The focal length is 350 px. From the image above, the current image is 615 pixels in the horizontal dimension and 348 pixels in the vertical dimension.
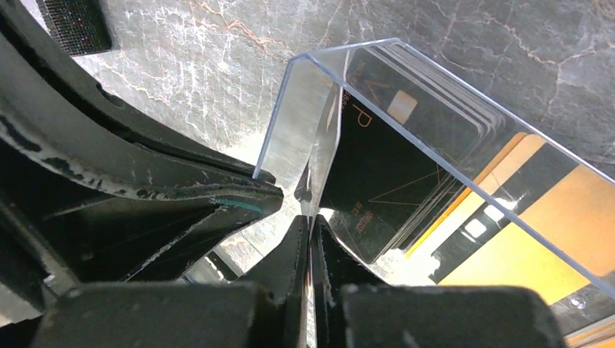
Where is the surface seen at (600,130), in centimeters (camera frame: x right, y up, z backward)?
(9.9, 1.5, -11.4)

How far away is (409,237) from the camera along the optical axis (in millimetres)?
149

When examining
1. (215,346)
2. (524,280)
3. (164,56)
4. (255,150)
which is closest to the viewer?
(215,346)

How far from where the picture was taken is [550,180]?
128mm

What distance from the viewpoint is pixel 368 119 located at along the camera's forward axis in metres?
0.136

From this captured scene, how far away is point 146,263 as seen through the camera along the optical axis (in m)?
0.110

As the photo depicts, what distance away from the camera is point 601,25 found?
0.105 meters

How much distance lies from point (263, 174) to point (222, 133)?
0.115m

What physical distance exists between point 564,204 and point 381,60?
0.088 metres

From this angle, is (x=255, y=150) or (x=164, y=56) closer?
(x=255, y=150)

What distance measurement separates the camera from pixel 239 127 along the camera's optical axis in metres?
0.235

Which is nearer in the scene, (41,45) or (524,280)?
(41,45)

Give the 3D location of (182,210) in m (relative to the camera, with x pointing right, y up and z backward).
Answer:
(-0.042, -0.012, -0.116)

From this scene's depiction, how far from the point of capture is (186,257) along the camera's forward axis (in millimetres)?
133

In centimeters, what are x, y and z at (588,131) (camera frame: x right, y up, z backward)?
(9.7, 1.4, -11.7)

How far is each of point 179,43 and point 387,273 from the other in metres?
0.205

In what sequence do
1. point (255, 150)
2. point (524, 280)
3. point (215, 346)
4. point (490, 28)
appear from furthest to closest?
point (255, 150), point (524, 280), point (490, 28), point (215, 346)

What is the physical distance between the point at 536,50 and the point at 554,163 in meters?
0.041

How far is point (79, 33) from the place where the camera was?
27.8cm

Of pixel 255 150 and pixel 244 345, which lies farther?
pixel 255 150

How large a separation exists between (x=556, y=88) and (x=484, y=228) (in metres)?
0.064

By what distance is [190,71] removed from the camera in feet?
0.810
